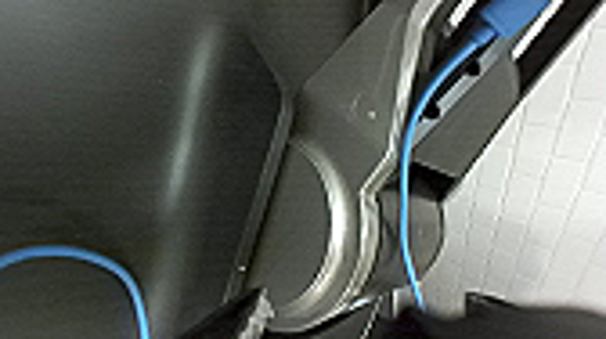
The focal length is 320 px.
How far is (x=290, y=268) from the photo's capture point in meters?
0.18

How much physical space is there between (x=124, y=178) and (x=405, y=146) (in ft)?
0.47

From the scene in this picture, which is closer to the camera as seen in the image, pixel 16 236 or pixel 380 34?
pixel 16 236

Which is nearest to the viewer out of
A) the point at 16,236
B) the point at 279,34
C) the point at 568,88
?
the point at 16,236

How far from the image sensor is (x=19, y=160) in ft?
0.43

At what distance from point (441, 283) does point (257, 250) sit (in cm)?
135.5

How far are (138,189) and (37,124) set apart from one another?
52mm

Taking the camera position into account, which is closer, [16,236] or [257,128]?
[16,236]

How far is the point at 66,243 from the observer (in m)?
0.15

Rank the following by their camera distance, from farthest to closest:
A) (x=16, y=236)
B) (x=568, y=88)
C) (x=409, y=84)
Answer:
(x=568, y=88), (x=409, y=84), (x=16, y=236)

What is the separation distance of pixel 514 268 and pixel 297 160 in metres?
1.16

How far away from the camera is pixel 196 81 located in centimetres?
18.5

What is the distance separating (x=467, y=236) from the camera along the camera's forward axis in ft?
3.67

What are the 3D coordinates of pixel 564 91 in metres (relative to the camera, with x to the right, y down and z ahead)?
(0.609, -0.198, 0.736)

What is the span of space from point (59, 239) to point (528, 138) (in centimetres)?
98.9

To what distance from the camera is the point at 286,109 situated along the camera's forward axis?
7.18 inches

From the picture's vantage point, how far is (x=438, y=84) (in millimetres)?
162

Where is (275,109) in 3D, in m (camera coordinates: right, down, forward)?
(-0.013, -0.039, 0.182)

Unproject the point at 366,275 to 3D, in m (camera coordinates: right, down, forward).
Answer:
(0.037, 0.054, 0.177)

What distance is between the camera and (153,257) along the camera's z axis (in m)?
0.18

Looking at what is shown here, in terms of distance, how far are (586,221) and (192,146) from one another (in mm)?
1052

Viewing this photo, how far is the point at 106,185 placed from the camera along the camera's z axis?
158 mm

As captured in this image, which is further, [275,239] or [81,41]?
[275,239]
